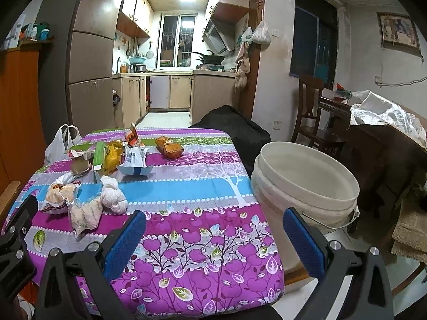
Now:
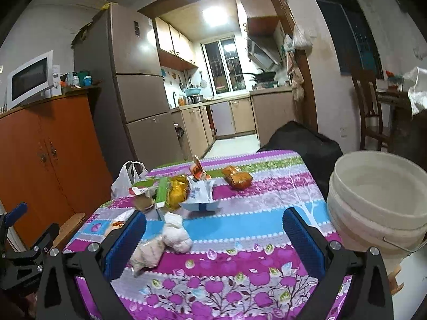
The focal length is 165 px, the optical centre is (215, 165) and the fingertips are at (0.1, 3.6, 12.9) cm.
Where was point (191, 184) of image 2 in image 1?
[126, 150]
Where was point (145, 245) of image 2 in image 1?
[86, 206]
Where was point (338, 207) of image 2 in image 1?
[261, 181]
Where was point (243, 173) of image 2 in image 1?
[175, 144]
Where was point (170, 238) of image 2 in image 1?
[108, 198]
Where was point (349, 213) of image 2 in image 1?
[270, 187]
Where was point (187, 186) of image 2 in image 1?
[122, 152]
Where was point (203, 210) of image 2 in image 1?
[137, 174]
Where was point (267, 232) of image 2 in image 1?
[196, 198]
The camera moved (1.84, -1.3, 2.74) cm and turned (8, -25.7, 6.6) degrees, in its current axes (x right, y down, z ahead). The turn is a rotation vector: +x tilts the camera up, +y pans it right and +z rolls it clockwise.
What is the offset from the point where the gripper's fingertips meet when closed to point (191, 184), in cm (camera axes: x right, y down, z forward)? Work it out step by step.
In image 1: (126, 150)
Lens distortion: too large to triangulate
Depth by eye ≈ 38.1 cm
Right of the camera = (x - centre x) · depth / focal length = (191 - 215) · 38.1 / 165 = -5.5 cm
Down from the camera = (y - centre y) · depth / focal length = (184 - 165) · 38.1 / 165 = 4.4 cm
From the fingertips = (right, down, depth) - fingertips = (-5.5, 4.4, 38.1) - (0.1, 3.6, 12.9) = (-5.6, 0.8, 25.2) cm
Would closing now pinch that exact spot? no
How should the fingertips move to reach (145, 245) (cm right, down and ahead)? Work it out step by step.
In image 1: (86, 206)
Lens distortion: too large to triangulate
Depth by eye ≈ 21.5 cm
Right of the camera ≈ -10.7 cm
Down from the camera ≈ 12.3 cm
From the fingertips = (right, down, depth) - fingertips = (-10.7, 12.3, 21.5) - (0.1, 3.6, 12.9) = (-10.8, 8.7, 8.6) cm
Would closing now pinch that exact spot? no
